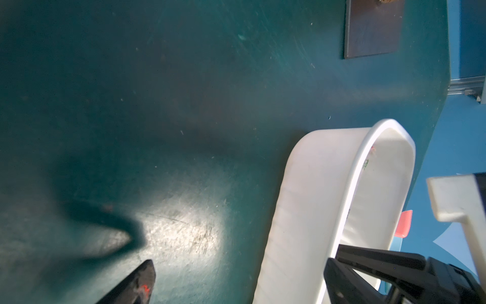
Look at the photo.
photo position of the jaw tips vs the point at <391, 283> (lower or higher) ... higher
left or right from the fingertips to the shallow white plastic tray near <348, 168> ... right
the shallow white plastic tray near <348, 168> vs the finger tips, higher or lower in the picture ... higher
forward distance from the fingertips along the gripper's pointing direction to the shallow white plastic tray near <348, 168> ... 1.1 in
